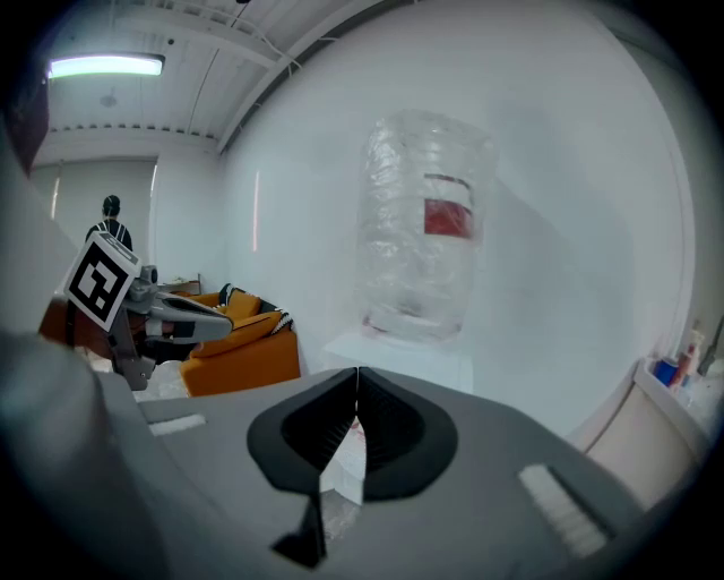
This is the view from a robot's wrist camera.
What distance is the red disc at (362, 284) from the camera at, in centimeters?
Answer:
I can't answer that: there isn't a red disc in the photo.
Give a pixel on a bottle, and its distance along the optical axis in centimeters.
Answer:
(425, 221), 25.2 cm
